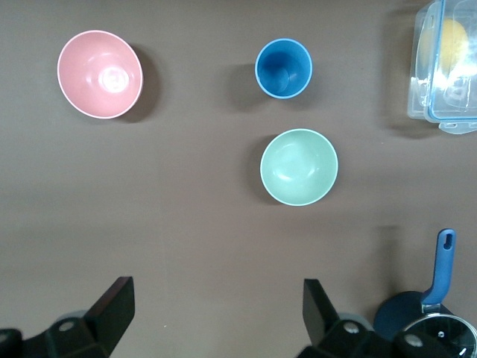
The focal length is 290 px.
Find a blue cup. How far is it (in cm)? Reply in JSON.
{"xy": [284, 65], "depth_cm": 49.6}
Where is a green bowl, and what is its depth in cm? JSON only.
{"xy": [299, 164], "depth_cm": 54.8}
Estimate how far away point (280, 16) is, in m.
0.496
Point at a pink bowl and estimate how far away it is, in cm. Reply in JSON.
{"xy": [100, 71], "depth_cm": 49.4}
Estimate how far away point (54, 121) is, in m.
0.524
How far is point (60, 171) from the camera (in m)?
0.542
